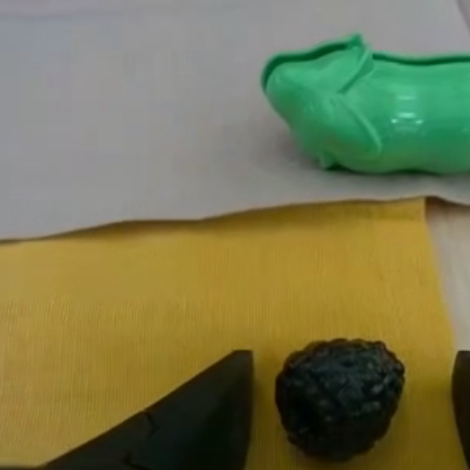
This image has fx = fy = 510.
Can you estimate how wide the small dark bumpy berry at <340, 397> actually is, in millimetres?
About 24 mm.
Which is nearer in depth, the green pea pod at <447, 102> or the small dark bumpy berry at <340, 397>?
The small dark bumpy berry.
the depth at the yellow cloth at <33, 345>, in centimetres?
About 11.0 cm.
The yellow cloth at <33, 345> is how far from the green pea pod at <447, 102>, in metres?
About 0.111 m.
